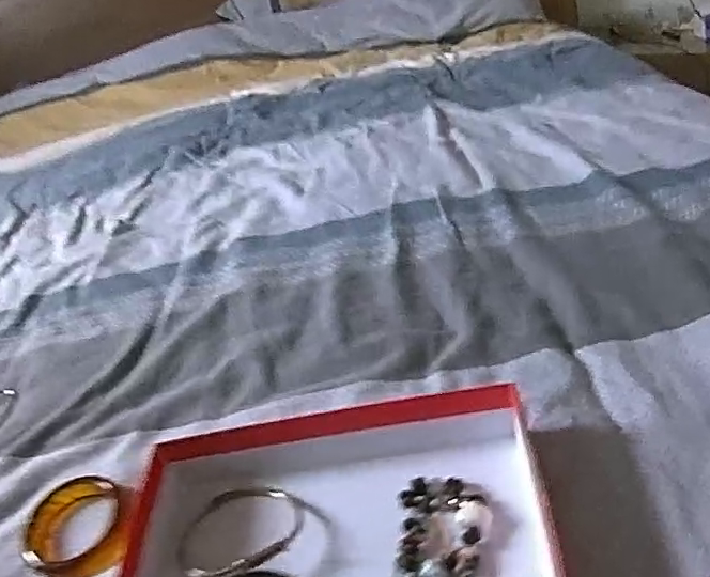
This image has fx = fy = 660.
Quick one: depth of the red box near (134,555) in inches? Return JSON. Answer: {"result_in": 11.8}
Estimate how far from the lens the spot at pixel (96,47) is. I need it in inches. Return JSON. Answer: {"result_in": 66.2}
Now find how far the spot at pixel (557,497) is from the red box near (134,555). I need it in inches. Return JSON. Answer: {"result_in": 8.6}
In this picture, how far from the camera is the spot at pixel (374,162) in inches? Return JSON. Answer: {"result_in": 29.9}
Depth check: which is nearer the camera, the spot at pixel (557,497) or the spot at pixel (21,386)? Return JSON. Answer: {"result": "spot at pixel (557,497)"}
